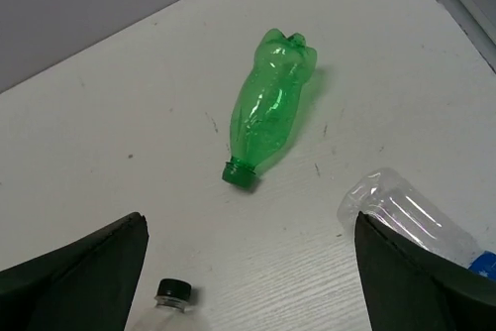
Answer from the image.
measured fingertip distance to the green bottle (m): 0.241
